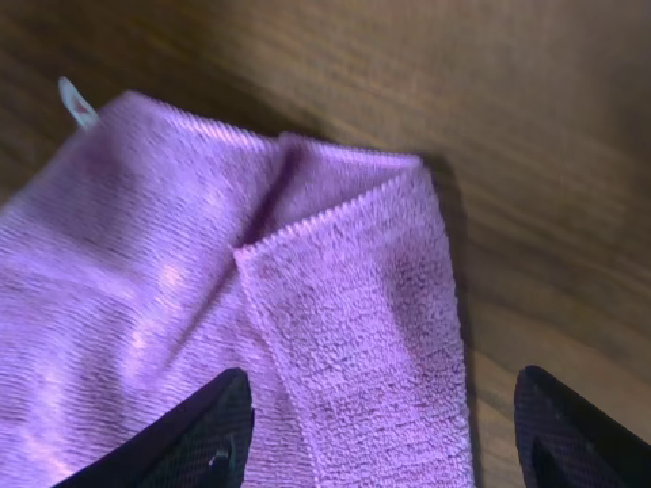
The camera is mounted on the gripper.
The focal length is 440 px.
In the camera picture, the vertical way to aim at the small white tag is up.
From the hand's current position, the small white tag is to the left.
The lilac cloth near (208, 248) is located 9.3 centimetres from the end effector's fingertips.
